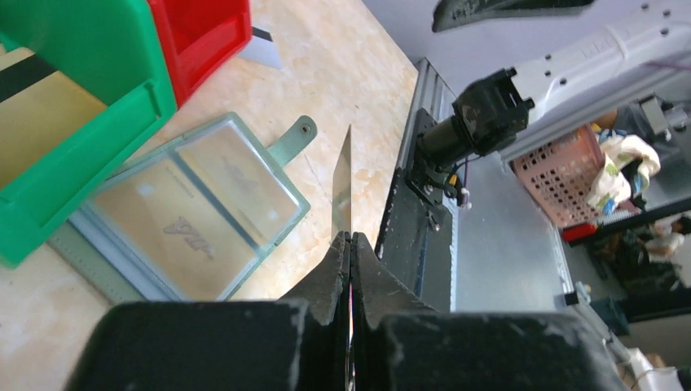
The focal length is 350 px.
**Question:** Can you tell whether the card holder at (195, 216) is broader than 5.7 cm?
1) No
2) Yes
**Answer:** 2) Yes

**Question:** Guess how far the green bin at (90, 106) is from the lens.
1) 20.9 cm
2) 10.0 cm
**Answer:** 1) 20.9 cm

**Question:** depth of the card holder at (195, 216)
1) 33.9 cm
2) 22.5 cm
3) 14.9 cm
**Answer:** 2) 22.5 cm

